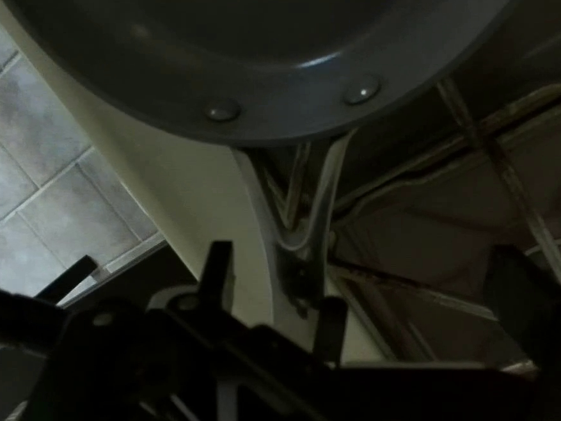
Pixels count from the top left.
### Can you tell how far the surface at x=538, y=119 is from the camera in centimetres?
22.7 cm

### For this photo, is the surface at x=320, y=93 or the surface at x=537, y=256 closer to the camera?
the surface at x=320, y=93

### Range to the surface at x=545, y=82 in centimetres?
22.8 cm

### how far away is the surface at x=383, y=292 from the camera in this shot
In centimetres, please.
29.2 cm

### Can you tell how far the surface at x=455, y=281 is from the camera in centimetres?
33.2 cm

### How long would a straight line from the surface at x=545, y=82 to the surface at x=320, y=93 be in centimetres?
12.2 cm

